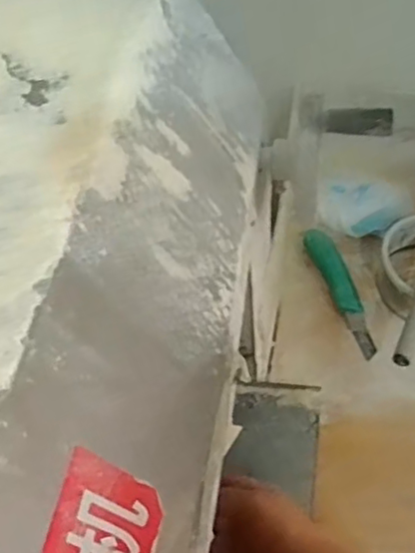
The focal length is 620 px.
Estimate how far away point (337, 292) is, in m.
0.677
